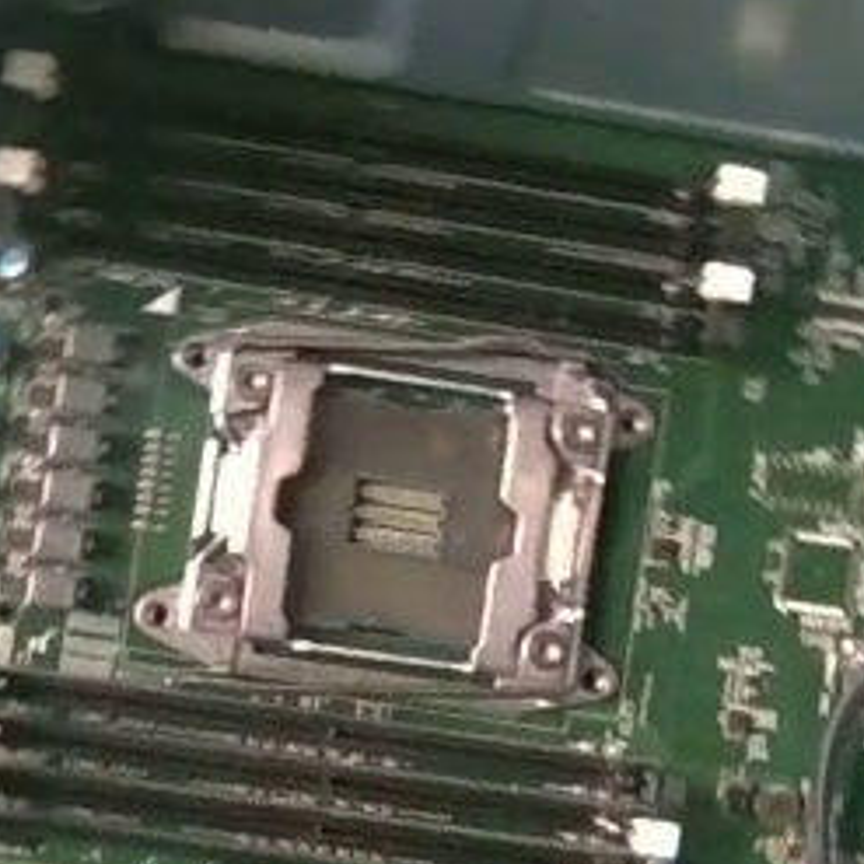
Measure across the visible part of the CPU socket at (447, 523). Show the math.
True size ≈ 8.5 cm
Endpoints: (202, 491), (597, 544)
Size in pixels = sqrt((597 - 202)^2 + (544 - 491)^2) = 399 px
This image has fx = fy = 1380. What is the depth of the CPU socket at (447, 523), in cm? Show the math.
Depth = focal length * true size / size in pixels = 1380 * 8.5 / 399 = 29.4 cm
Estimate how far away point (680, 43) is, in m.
0.26
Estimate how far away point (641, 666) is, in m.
0.30
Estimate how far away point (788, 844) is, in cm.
30.1
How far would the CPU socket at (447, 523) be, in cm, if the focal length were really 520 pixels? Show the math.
Depth = focal length * true size / size in pixels = 520 * 8.5 / 399 = 11.1 cm
